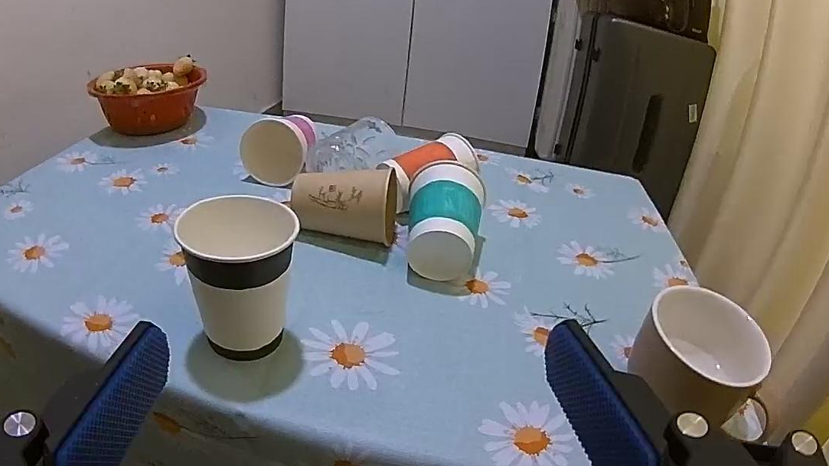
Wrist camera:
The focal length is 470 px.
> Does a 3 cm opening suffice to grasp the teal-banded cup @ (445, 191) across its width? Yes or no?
no
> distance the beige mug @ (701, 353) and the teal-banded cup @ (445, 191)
25.6 cm
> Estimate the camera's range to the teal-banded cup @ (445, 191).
39.5 cm
